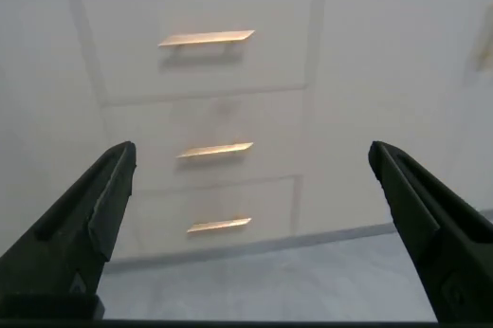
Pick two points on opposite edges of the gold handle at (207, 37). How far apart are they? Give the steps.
Real size ≈ 16.6 cm
Edge pixels: (162, 41), (251, 35)
Apparent size = √((251 − 162)² + (41 − 35)²) = 89 px
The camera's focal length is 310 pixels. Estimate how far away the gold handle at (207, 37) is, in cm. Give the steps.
Distance from the camera = focal length × real size / apparent size = 310 × 16.6 / 89 = 57.8 cm
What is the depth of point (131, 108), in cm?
62.4
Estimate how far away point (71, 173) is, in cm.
68.3
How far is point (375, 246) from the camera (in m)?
0.993
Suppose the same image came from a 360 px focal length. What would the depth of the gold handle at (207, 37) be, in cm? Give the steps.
Distance from the camera = focal length × real size / apparent size = 360 × 16.6 / 89 = 67.1 cm
